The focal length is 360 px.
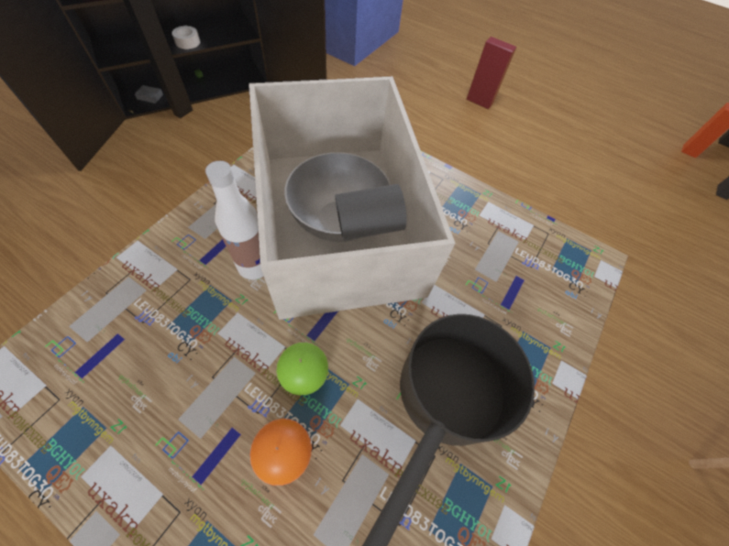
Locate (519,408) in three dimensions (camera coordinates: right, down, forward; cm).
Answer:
(21.1, 18.4, 49.6)

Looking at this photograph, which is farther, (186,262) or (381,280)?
(186,262)

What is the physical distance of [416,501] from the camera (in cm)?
49.0

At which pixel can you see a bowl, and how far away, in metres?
(322, 186), 0.724 metres

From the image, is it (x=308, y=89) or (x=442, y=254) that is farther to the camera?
(x=308, y=89)

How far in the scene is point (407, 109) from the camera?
213.2 centimetres

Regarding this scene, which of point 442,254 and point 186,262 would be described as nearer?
point 442,254

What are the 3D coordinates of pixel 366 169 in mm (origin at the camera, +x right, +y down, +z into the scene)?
(3, -202, 703)

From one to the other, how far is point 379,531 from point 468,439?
0.15 metres

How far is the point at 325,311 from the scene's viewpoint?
615 mm

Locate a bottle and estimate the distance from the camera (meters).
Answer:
[236, 221], 0.508 meters

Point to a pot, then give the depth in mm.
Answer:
(458, 394), 560 mm

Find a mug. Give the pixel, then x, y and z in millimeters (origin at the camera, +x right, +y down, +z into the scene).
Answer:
[370,212], at (9, -86, 514)

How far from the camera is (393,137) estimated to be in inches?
27.42

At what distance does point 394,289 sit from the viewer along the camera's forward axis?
0.59 meters

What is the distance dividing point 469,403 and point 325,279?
0.951 ft

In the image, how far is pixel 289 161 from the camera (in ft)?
2.56

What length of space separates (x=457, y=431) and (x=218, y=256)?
0.49 m

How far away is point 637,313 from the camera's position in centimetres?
155.4

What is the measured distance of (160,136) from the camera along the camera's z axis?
1888 millimetres

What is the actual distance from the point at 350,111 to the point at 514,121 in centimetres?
179.1
